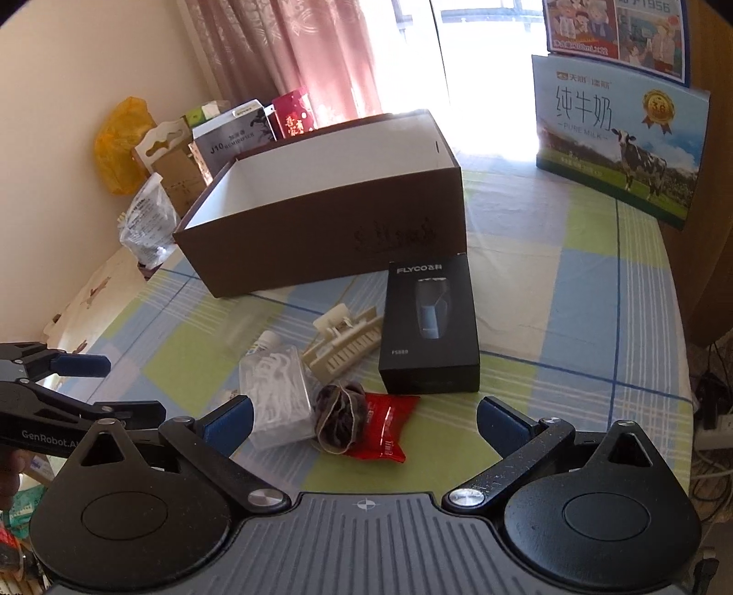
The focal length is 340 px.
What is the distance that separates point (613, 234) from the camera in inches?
13.87

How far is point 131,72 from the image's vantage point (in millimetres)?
1174

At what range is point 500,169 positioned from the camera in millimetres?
514

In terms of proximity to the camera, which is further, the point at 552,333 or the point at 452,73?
the point at 452,73

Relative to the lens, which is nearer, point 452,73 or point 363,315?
point 363,315

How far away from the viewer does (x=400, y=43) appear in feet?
4.055

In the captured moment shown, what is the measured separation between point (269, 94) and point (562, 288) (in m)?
1.888

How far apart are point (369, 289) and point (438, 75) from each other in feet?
4.920

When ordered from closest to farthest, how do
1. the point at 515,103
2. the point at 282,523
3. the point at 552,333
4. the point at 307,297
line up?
the point at 282,523
the point at 552,333
the point at 307,297
the point at 515,103

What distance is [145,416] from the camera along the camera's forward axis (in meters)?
0.183

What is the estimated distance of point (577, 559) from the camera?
35mm

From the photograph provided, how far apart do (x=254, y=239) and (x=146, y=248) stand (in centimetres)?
103.0

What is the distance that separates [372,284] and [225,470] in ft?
1.117

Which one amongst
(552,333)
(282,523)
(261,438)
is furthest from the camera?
(552,333)

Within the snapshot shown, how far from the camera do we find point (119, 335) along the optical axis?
1.524ft

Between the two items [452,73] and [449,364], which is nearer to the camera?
[449,364]

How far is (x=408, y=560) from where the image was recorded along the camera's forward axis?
0.042m

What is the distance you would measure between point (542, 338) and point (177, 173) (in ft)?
4.509

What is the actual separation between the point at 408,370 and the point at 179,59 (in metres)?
2.287

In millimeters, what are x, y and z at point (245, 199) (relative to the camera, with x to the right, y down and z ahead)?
(-216, -210, 565)

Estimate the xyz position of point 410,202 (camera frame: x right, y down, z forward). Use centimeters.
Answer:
(4.5, -11.5, 33.2)

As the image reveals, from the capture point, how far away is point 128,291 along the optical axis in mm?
1146

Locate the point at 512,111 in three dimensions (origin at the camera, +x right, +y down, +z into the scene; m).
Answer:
(0.710, -0.990, 1.329)
